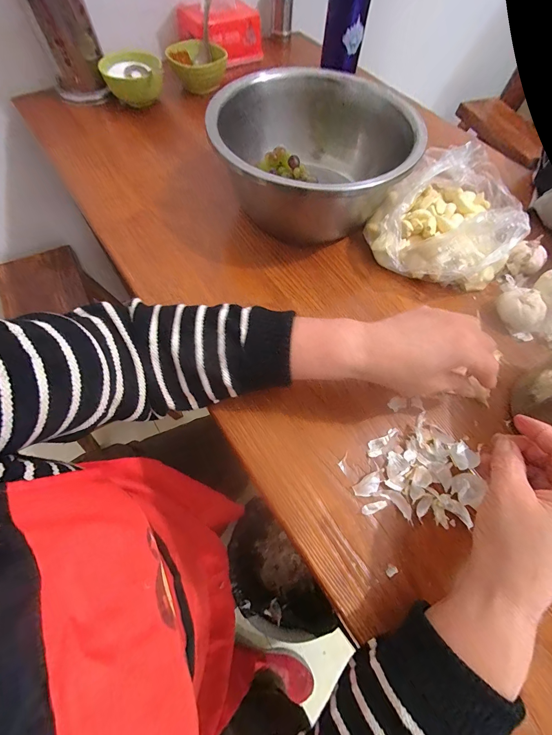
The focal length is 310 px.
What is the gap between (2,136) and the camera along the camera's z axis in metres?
0.714

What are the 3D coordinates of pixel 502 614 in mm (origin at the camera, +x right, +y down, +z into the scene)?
(143, 156, 192)

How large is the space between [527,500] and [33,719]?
12.09 inches

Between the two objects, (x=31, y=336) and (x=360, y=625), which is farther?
(x=360, y=625)

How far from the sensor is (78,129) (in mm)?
626

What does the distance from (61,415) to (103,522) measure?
8.5cm

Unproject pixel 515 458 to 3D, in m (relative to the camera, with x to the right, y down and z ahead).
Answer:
(0.194, 0.074, 0.247)

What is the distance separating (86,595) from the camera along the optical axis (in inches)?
7.36

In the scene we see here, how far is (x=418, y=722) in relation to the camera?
0.182m

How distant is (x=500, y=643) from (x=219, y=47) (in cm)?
94.8

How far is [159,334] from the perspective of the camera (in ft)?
0.873

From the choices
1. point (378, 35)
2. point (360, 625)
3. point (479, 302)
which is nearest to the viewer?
point (360, 625)

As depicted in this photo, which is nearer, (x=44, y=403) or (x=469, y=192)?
(x=44, y=403)

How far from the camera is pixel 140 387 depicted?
0.873ft

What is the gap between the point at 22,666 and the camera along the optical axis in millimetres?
150

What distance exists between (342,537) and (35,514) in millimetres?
238

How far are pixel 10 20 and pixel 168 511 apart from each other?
888 millimetres

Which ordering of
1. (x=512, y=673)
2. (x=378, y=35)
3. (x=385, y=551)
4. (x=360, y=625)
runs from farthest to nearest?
(x=378, y=35) > (x=385, y=551) > (x=360, y=625) > (x=512, y=673)

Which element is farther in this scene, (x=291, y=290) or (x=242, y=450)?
(x=291, y=290)

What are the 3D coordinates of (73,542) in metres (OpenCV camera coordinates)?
(-0.131, 0.114, 0.198)

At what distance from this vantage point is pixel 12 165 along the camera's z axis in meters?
0.812

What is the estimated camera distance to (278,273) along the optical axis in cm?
41.8

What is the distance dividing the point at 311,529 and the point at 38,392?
0.803ft
